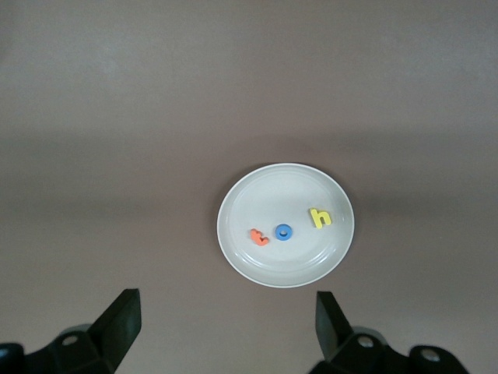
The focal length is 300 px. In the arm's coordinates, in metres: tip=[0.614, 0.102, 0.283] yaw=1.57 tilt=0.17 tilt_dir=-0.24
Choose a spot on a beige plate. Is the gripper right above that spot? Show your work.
Beige plate: pixel (264, 195)
Where the gripper would land: (248, 177)
Gap right in the picture ≈ 0.022 m
Gap up in the picture ≈ -0.031 m
Picture right, in the arm's axes = (cos(yaw), sin(yaw)) = (cos(1.57), sin(1.57)) = (0.001, 1.000)
Picture up, in the arm's axes = (-sin(yaw), cos(yaw)) = (-1.000, 0.001)
Move = gap right × picture right + gap up × picture up = 0.022 × (0.001, 1.000) + (-0.031) × (-1.000, 0.001) = (0.031, 0.022) m
Goal = tip + move = (0.614, 0.102) + (0.031, 0.022) = (0.645, 0.124) m
Distance to move = √(0.031² + 0.022²) = 0.038 m
Lined up (within 0.02 m)? 0.038 ≥ 0.02, so no
